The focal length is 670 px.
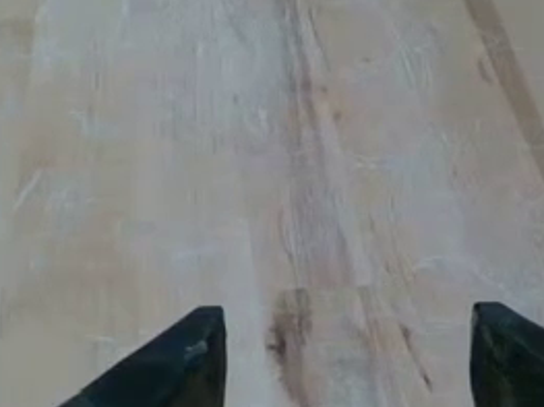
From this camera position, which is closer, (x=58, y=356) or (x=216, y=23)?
(x=58, y=356)

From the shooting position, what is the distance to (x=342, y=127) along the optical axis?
302 mm

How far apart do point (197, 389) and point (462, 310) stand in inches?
7.40

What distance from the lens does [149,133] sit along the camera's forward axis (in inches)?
11.32

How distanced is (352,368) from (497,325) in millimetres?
141

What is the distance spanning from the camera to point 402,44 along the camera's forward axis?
34.0 cm

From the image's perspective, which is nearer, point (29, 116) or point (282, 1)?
point (29, 116)

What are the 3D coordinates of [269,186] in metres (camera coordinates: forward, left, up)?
(0.277, 0.001, 0.007)

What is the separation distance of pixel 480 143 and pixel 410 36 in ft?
0.24

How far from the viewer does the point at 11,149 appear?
0.899ft

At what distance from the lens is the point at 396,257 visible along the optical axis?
263mm

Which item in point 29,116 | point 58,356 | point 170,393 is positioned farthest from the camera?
point 29,116

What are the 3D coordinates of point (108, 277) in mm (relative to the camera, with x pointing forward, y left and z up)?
(244, 59, -27)

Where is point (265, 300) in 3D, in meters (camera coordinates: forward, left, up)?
(0.245, 0.002, -0.036)

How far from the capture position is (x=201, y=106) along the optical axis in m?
0.30

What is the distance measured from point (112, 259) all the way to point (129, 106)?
0.256 ft

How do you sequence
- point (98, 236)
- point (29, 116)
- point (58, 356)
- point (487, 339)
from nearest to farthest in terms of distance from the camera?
point (487, 339) → point (58, 356) → point (98, 236) → point (29, 116)

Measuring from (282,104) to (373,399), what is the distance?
14.0cm

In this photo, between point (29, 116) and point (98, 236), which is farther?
point (29, 116)

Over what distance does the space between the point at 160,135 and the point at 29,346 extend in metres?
0.10

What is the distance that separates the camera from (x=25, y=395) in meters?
0.21

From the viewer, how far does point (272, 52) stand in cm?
32.7

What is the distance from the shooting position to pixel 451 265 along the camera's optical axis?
0.866 feet
